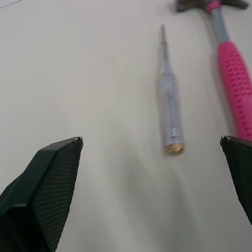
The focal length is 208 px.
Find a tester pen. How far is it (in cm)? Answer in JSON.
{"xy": [169, 113], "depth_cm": 15.5}
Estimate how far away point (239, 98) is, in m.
0.151
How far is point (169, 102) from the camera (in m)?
0.160
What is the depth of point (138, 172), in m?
0.145
